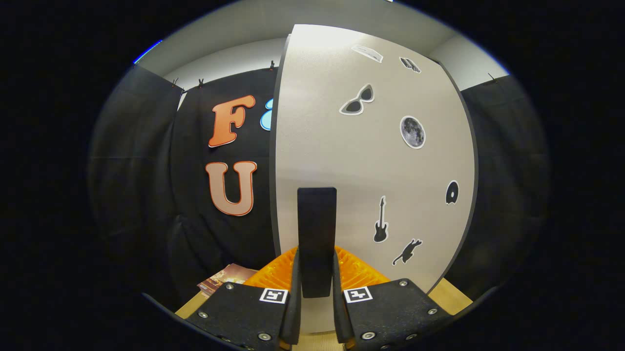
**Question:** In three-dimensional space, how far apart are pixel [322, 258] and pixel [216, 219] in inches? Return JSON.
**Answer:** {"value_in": 32.5}

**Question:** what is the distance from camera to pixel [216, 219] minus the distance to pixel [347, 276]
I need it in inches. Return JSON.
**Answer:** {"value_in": 24.9}

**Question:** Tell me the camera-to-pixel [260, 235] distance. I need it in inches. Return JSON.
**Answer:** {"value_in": 28.3}

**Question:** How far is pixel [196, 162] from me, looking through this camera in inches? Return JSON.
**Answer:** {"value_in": 28.8}

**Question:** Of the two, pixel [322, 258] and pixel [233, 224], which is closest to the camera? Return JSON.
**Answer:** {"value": "pixel [322, 258]"}

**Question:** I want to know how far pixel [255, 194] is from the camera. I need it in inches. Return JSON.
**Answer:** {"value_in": 28.6}

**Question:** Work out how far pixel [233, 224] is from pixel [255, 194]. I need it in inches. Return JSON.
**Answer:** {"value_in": 9.1}

